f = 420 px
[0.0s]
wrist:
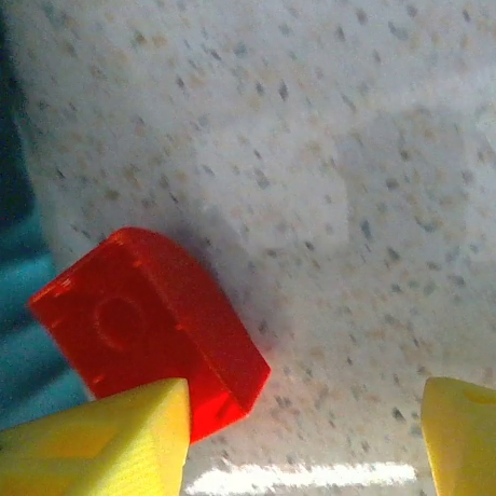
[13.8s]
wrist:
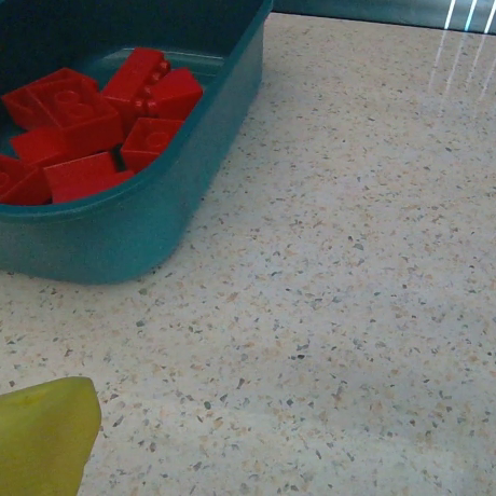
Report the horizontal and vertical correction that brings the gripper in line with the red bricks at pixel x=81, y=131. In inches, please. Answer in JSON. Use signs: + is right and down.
{"right_in": -4.7, "down_in": -1.0}
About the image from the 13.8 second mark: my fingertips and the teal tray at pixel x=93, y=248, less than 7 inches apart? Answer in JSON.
{"result": true}
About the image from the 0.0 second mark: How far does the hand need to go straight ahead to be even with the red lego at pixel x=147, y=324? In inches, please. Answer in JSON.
{"result_in": 0.3}
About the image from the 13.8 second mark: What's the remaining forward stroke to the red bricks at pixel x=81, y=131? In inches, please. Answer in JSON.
{"result_in": 6.3}
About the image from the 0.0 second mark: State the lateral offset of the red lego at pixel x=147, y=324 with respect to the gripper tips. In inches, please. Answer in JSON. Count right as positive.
{"right_in": -1.4}
